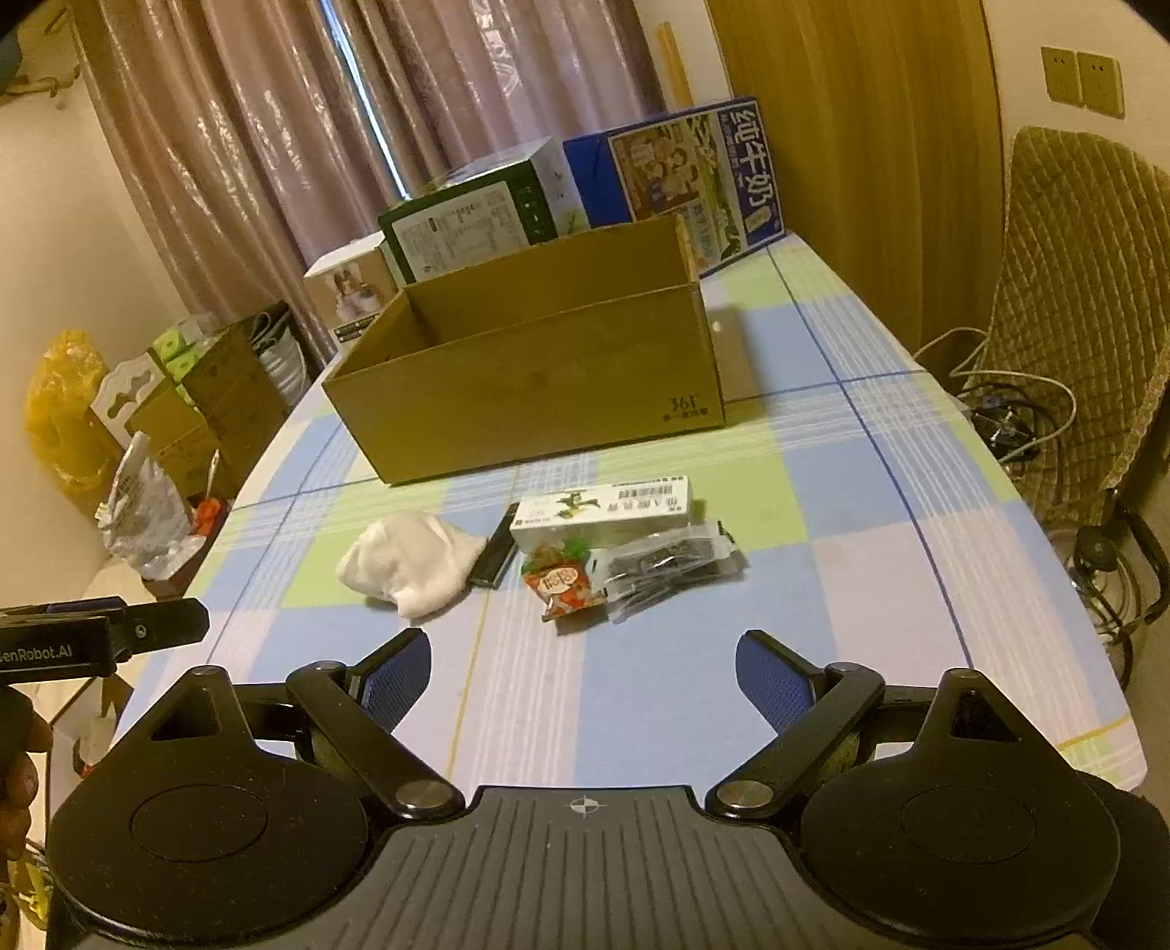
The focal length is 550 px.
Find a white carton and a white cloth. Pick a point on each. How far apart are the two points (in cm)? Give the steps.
White carton: pixel (607, 516), depth ~ 37.5 cm
White cloth: pixel (412, 559), depth ~ 38.2 cm
Offset across the image ~ 14.3 cm
Depth offset = 38.2 - 37.5 = 0.7 cm
Straight-line distance = sqrt(offset across the image**2 + depth offset**2) = sqrt(14.3**2 + 0.7**2) = 14.3 cm
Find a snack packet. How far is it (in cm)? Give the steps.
Location: (554, 572)
Edges: (530, 588), (586, 570)
Span in pixels = sqrt((586 - 530)**2 + (588 - 570)**2) = 59 px
Physical span ~ 3.9 cm
Distance from the camera = focal length * physical span / span in pixels = 550 * 3.9 / 59 = 36.4 cm
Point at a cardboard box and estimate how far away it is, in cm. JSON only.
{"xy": [578, 341], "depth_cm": 40.2}
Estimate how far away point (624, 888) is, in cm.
4.4
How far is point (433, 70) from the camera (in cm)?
115.9
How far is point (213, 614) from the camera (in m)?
0.468
